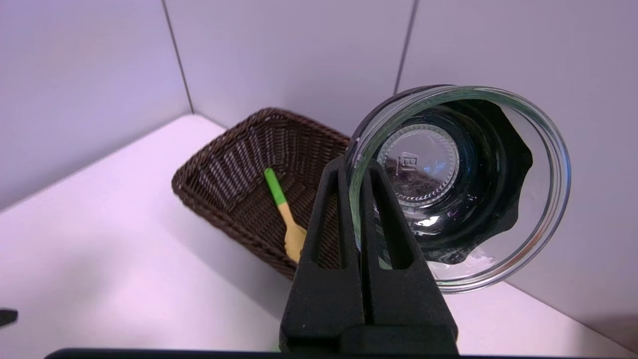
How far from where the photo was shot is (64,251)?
0.412m

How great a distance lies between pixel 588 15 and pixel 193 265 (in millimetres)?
454

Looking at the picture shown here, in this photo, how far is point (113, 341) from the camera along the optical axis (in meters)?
0.340

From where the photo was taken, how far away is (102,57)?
476 millimetres

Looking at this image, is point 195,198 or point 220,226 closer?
point 220,226

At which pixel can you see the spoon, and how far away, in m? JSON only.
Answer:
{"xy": [283, 207], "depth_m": 0.442}

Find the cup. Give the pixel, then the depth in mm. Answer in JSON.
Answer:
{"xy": [491, 254], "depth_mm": 126}

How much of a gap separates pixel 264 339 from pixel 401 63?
0.327 metres

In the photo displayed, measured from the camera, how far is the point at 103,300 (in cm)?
37.1

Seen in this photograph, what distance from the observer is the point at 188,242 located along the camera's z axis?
0.432 m

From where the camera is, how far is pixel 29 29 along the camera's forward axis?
398 millimetres

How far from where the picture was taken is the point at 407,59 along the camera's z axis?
12.76 inches

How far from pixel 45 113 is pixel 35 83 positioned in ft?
0.146

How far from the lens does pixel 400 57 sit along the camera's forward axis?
1.074ft

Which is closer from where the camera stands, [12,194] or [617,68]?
[617,68]

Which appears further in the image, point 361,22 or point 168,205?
point 168,205

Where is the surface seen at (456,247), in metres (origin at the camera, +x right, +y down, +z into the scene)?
(0.054, 0.026, 0.128)

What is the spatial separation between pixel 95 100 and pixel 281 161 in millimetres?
305

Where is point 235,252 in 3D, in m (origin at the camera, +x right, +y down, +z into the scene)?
(-0.113, 0.093, 0.424)
